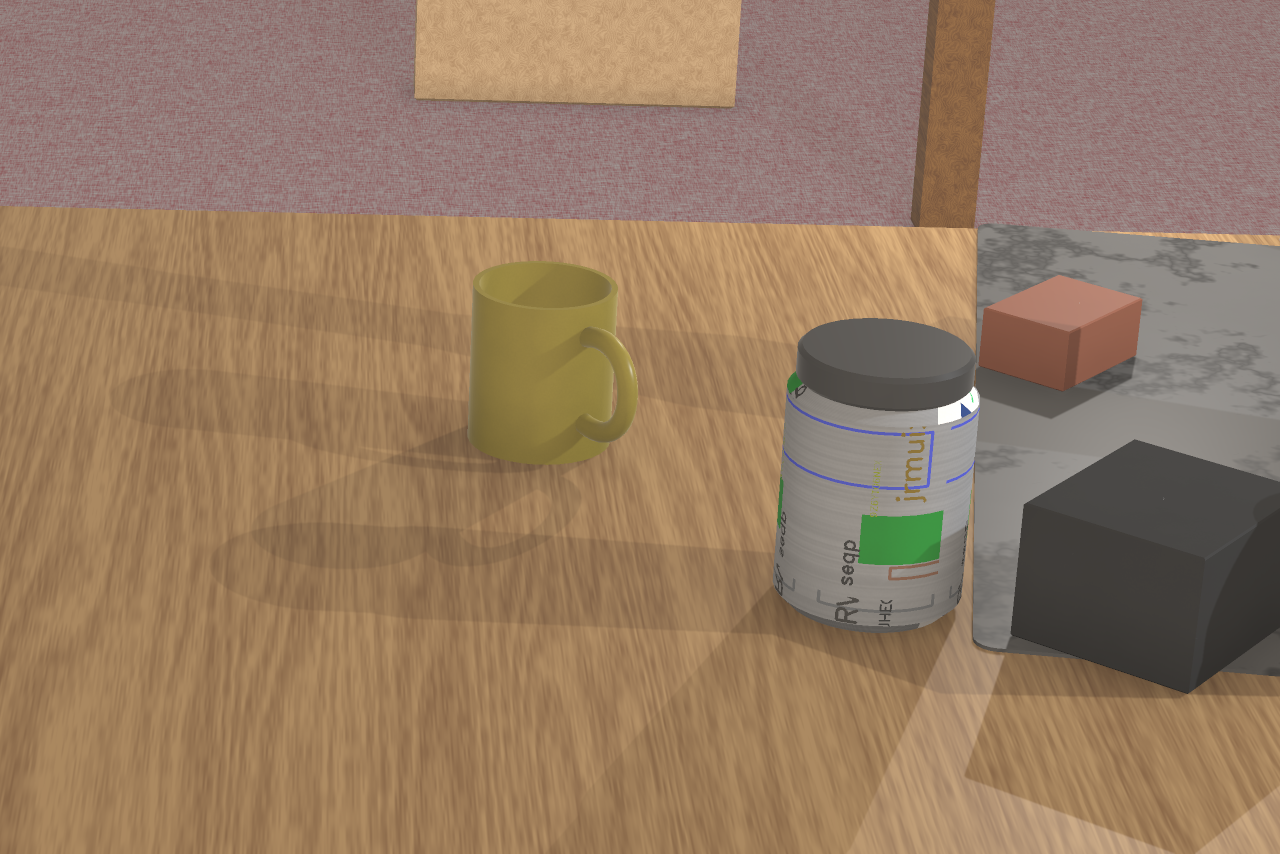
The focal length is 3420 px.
### what depth is the mug at <547, 364> at
About 1.61 m

### Looking at this photo, what's the depth of the box at <1151, 565>?
About 1.42 m

### depth from camera for the jar at <876, 475>
About 1.44 m

### Could you check which is nearer to the camera, the point at <611, 380> or the point at <1035, 149>?
The point at <611, 380>

### Tell me how far into the scene the point at <692, 225> sits, measured from the camera.
About 1.97 m

### How far is the box at <1151, 565> away from the mug at <547, 364>?
About 0.33 m

